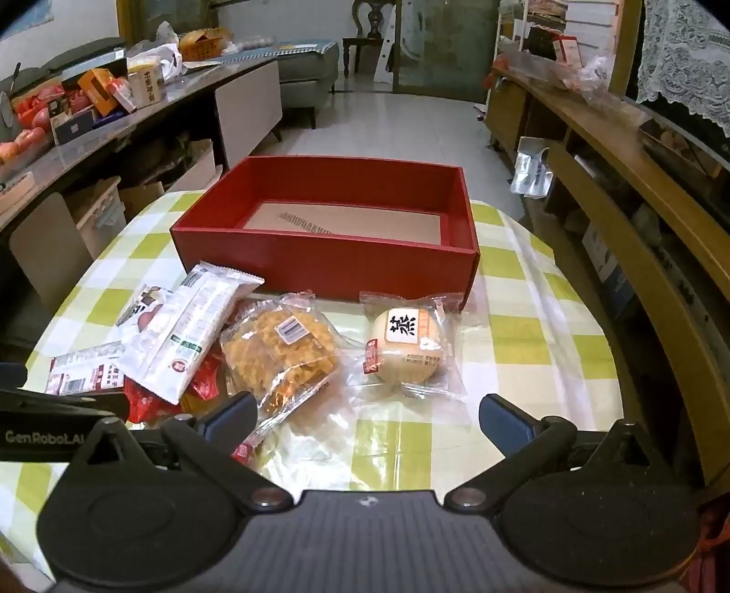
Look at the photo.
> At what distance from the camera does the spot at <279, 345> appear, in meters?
0.227 m
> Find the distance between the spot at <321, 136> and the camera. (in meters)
1.334 m
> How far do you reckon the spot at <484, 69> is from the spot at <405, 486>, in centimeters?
263.9 cm
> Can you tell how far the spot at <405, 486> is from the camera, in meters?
0.206 m
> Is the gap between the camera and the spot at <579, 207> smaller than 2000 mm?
yes
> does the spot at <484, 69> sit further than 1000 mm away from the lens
yes
